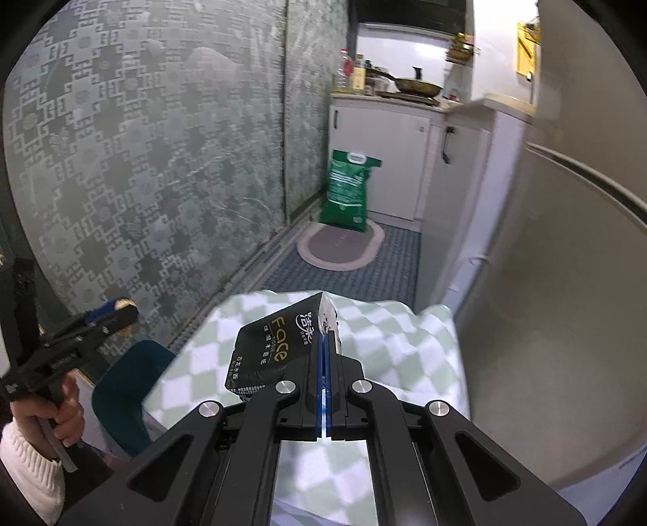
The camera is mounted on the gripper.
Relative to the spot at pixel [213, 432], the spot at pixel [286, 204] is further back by 99cm.
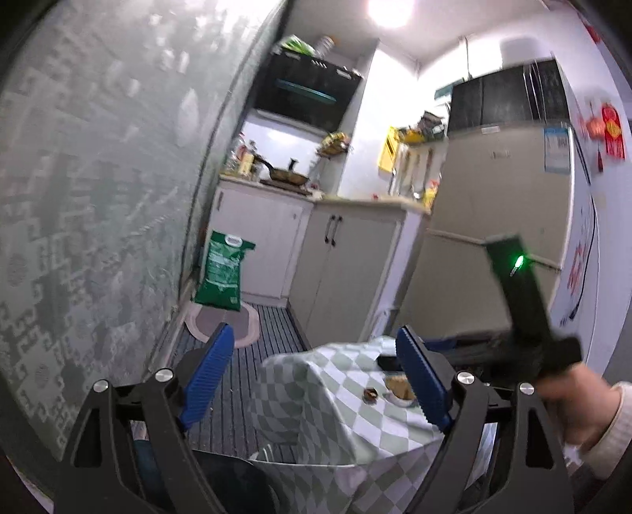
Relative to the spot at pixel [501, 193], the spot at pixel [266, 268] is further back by 107cm.
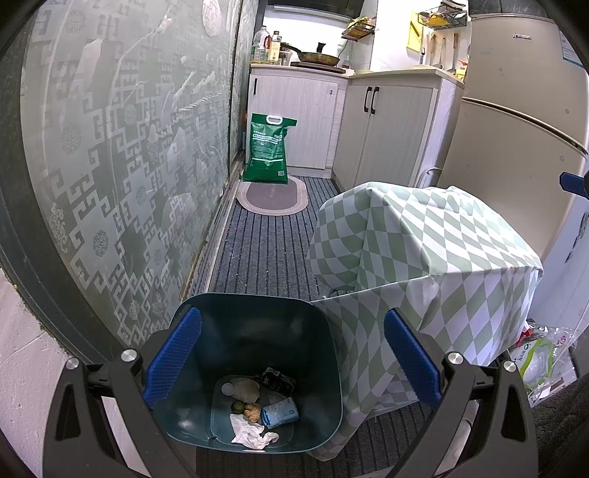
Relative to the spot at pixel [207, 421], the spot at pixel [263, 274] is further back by 41cm.
